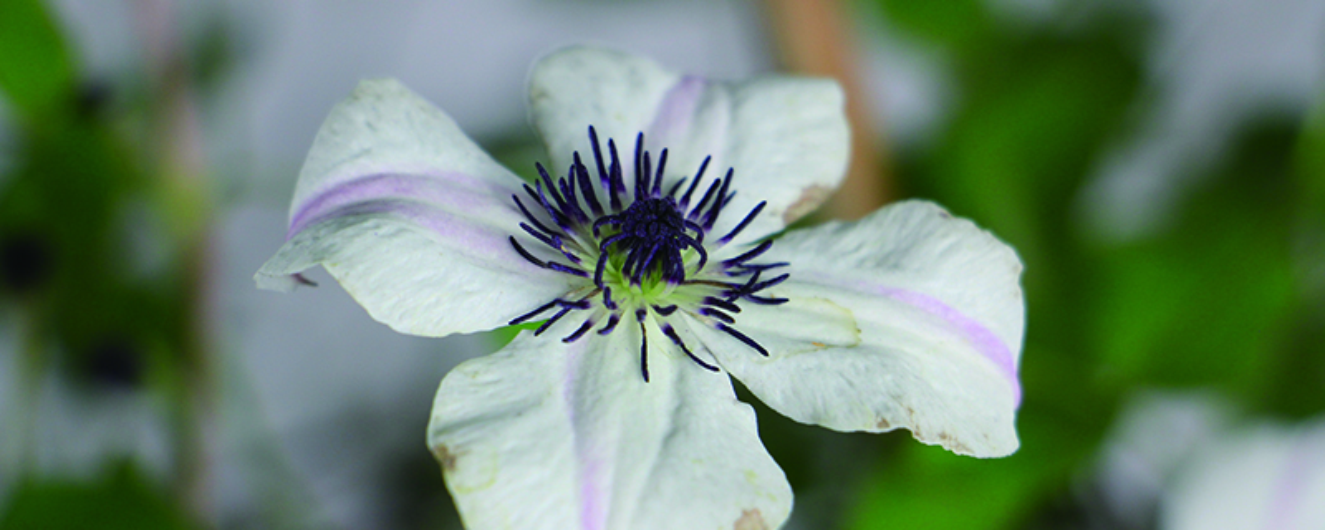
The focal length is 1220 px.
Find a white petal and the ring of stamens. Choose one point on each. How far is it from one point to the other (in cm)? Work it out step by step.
White petal: pixel (891, 332), depth ≈ 8.8 cm
Ring of stamens: pixel (641, 249), depth ≈ 8.8 cm
Difference in the image plane ≈ 1.9 cm
Depth difference = 8.8 − 8.8 = 0.0 cm
Distance = √(difference in the image plane² + depth difference²) = √(1.9² + 0.0²) = 1.9 cm
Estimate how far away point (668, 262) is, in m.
0.090
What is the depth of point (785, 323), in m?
0.089
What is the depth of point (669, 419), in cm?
8.1
